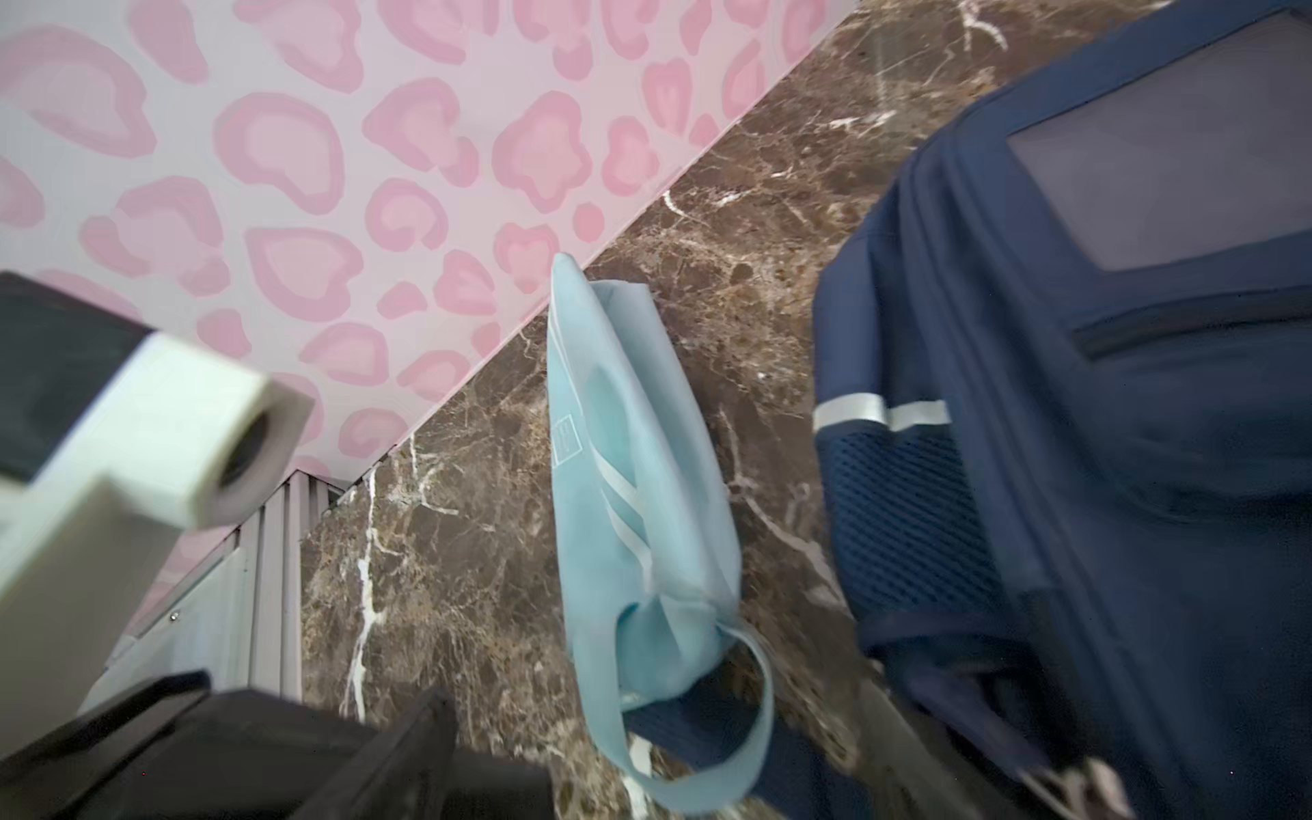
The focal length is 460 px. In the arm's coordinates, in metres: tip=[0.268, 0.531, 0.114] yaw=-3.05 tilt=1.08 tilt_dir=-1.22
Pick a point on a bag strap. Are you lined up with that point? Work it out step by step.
Bag strap: pixel (721, 784)
Spot straight below the gripper: (771, 692)
Gap right in the image: about -0.015 m
Gap up in the image: about -0.025 m
Image right, in the arm's axes = (cos(yaw), sin(yaw)) = (cos(-3.05), sin(-3.05)) = (-0.996, -0.091)
Image up, in the arm's axes = (-sin(yaw), cos(yaw)) = (0.091, -0.996)
Move = gap right * image right + gap up * image up = -0.015 * (-0.996, -0.091) + (-0.025) * (0.091, -0.996) = (0.013, 0.026) m
New position = tip + move = (0.268, 0.531) + (0.013, 0.026) = (0.281, 0.557) m
Length of the move = sqrt(0.013^2 + 0.026^2) = 0.029 m
Lined up (within 0.02 m)? 0.029 >= 0.02, so no
